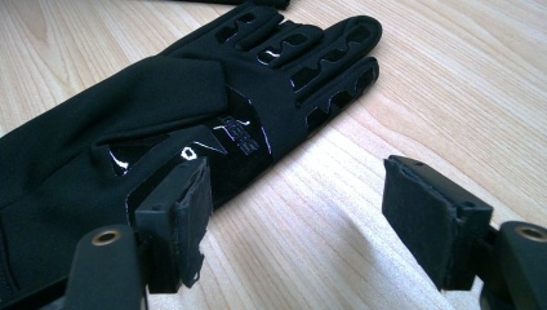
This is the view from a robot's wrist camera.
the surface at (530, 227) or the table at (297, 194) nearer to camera The nearer one is the surface at (530, 227).
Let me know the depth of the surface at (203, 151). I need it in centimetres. Roughly 12.5 cm from the viewpoint.
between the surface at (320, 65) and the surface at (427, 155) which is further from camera It would be the surface at (320, 65).
